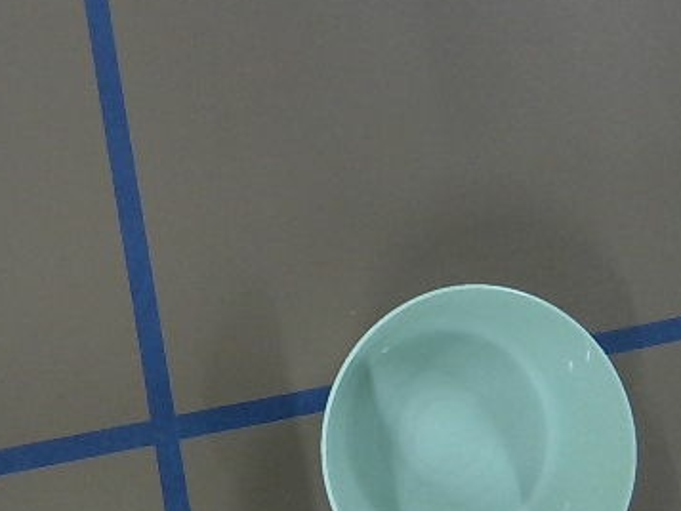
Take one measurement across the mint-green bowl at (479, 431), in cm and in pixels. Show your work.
Real size ≈ 11.8 cm
Opposite edges: (323, 450), (634, 450)
Size in the image = 634 - 323 = 311 px
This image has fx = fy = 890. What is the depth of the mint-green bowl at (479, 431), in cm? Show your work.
Depth = focal length × real size / size in the image = 890 × 11.8 / 311 = 33.8 cm
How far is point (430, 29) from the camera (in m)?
0.392
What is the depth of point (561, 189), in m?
0.390
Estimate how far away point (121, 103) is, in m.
0.374
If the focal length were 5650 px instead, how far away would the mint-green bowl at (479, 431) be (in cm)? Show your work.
Depth = focal length × real size / size in the image = 5650 × 11.8 / 311 = 214.4 cm
